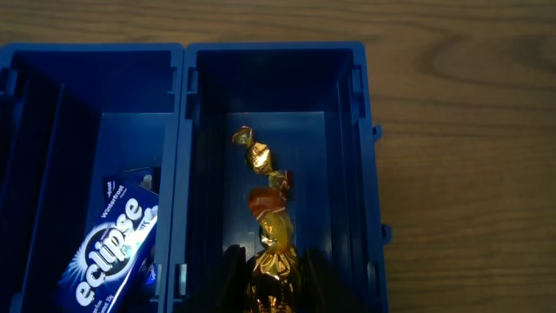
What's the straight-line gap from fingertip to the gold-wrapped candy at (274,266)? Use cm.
1.6 centimetres.
